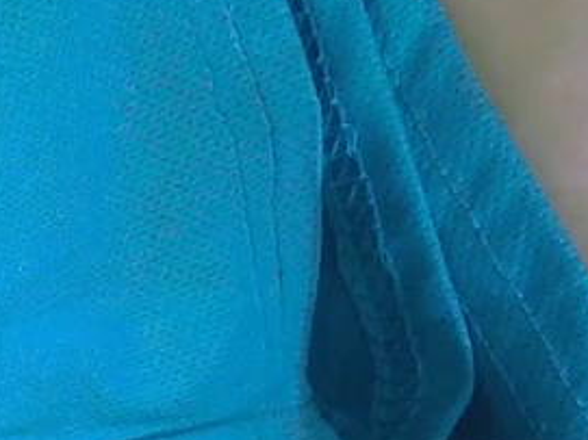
1. Which is at a greater distance from the camera, the surface at (55, 163) or the surface at (391, 369)?
The surface at (55, 163) is the farther one.
2. Estimate the distance between the camera and the surface at (465, 170).
Roughly 116 millimetres.
3. how much further back is the surface at (5, 70) compared to the surface at (283, 124)
Estimated 22 millimetres.
4. So how far away from us is the surface at (144, 393) in this picture?
Close to 146 millimetres.
5. I want to know how far the surface at (24, 83) is from the camera.
Its depth is about 147 millimetres.
